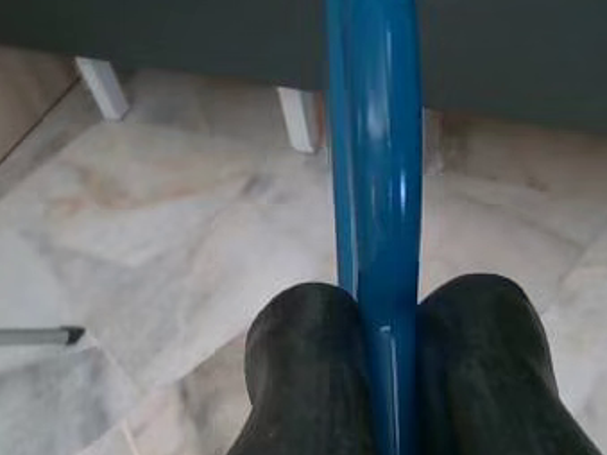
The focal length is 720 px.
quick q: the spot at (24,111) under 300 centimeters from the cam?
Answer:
yes
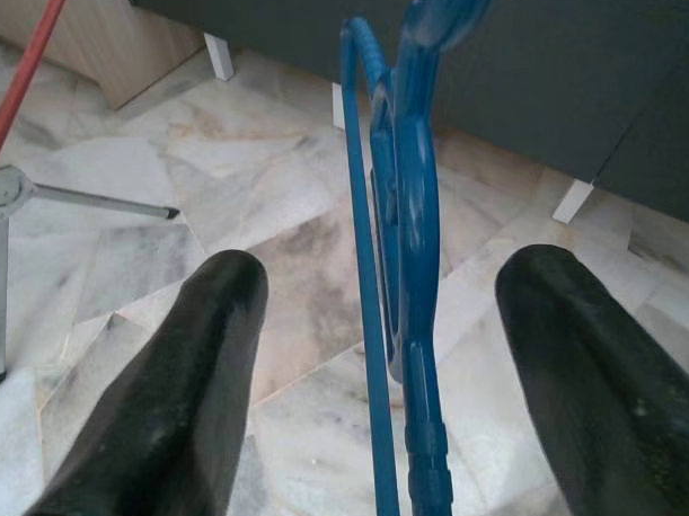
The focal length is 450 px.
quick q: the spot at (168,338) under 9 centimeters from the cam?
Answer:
yes
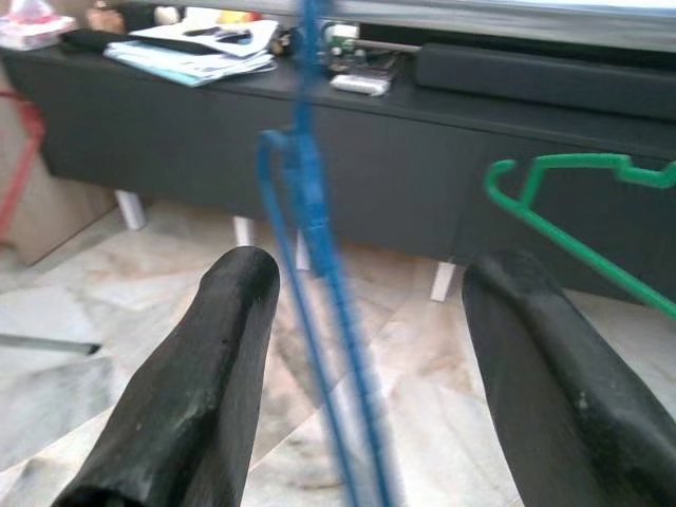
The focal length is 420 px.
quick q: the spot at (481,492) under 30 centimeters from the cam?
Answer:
no
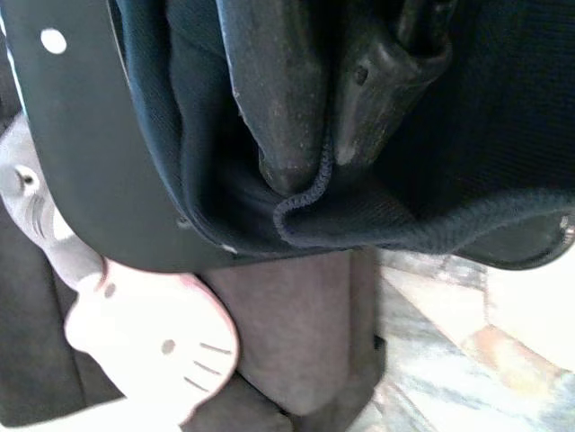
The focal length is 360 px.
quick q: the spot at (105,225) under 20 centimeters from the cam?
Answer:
no
